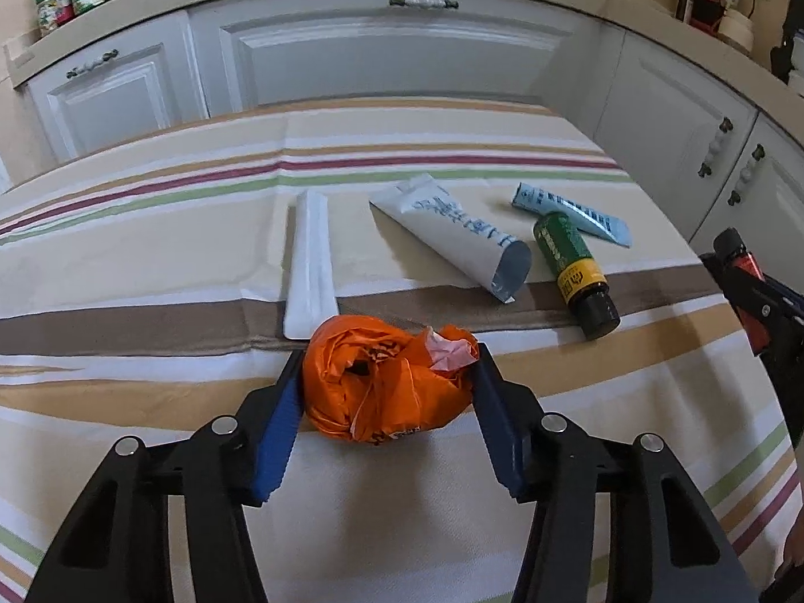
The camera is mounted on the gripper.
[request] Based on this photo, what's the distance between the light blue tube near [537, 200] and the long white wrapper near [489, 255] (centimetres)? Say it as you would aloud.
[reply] Eight centimetres
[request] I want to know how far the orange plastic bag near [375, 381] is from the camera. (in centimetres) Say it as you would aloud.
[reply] Nine centimetres
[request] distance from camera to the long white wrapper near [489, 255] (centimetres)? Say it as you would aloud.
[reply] Fourteen centimetres
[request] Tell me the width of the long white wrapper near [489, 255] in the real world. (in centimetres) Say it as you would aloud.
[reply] Two centimetres
